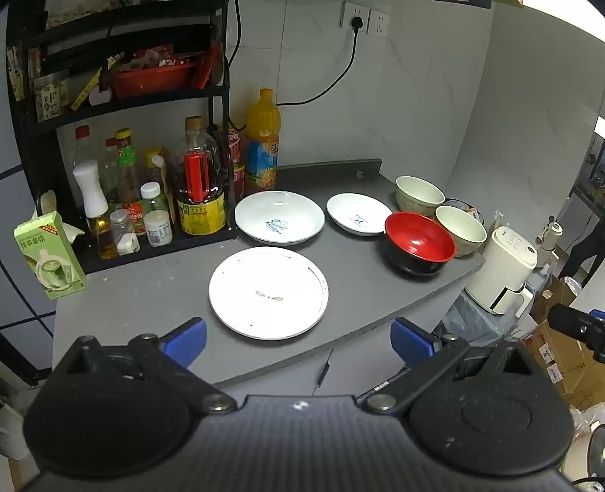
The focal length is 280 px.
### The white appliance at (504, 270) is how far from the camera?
72.8 centimetres.

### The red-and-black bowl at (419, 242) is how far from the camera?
60.5 centimetres.

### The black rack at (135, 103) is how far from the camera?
34.7 centimetres.

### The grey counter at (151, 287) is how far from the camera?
45.6 centimetres.

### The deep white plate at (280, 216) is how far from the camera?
65.6 centimetres.

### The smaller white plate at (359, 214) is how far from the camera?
70.7 centimetres.

